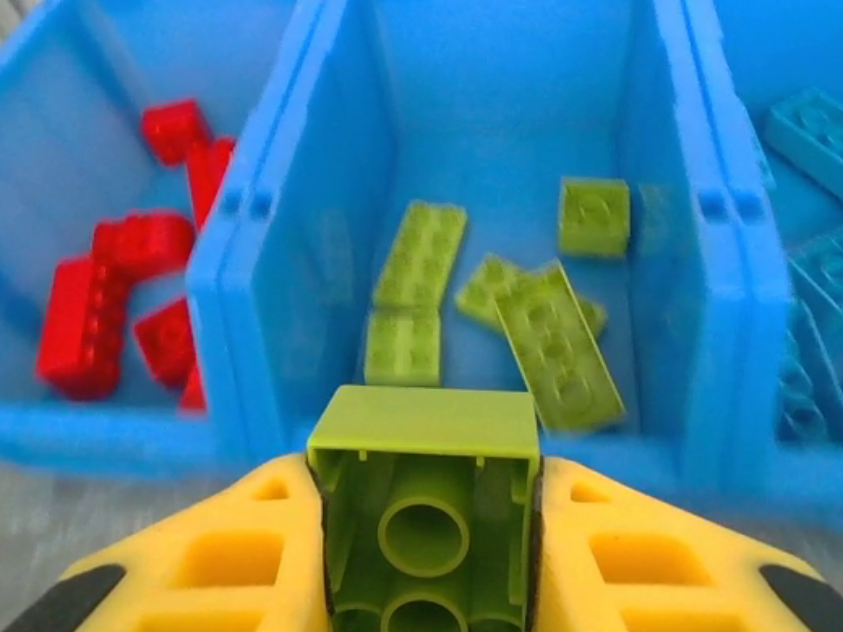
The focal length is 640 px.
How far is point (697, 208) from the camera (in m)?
0.188
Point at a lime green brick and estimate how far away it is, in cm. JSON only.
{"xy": [415, 277], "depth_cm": 30.6}
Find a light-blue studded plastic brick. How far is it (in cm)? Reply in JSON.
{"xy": [832, 145], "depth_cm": 31.2}
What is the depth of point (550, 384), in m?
0.248
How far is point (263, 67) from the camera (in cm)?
35.9
